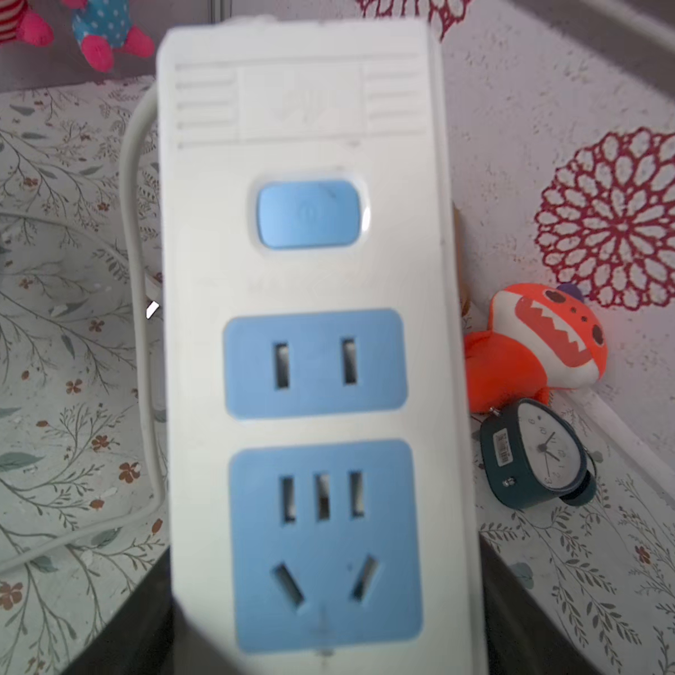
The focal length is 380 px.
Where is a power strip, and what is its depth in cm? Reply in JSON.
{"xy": [327, 547], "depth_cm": 6.9}
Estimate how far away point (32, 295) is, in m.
0.383
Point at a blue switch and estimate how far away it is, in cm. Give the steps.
Location: (308, 212)
Edges: (257, 216), (360, 212)
Size in pixels = sqrt((360 - 257)^2 + (216 - 212)^2) = 103 px
Actual size ≈ 2.1 cm
Depth = focal length * actual size / size in pixels = 380 * 2.1 / 103 = 7.7 cm
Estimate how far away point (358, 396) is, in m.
0.073
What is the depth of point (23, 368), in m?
0.343
